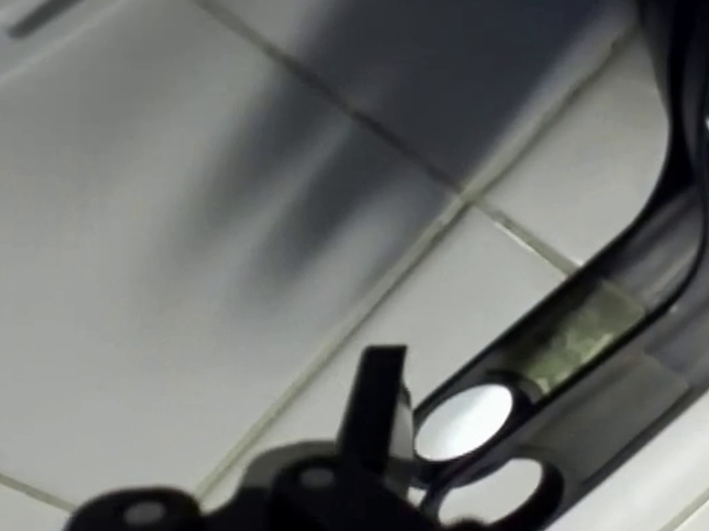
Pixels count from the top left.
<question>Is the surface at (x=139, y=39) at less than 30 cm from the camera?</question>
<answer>Yes</answer>
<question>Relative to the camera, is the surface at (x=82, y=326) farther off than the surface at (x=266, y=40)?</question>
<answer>Yes</answer>
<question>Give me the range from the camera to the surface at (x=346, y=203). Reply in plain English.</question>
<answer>From the lens, the surface at (x=346, y=203) is about 19.6 cm away.</answer>
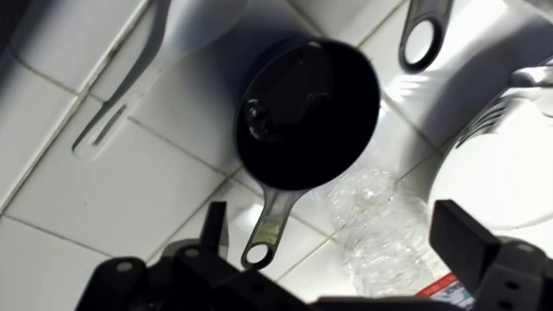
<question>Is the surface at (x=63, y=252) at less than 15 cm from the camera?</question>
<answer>No</answer>
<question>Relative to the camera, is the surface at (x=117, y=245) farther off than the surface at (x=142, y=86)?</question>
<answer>Yes</answer>
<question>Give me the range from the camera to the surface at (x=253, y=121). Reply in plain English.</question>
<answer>From the lens, the surface at (x=253, y=121) is about 24.1 cm away.</answer>
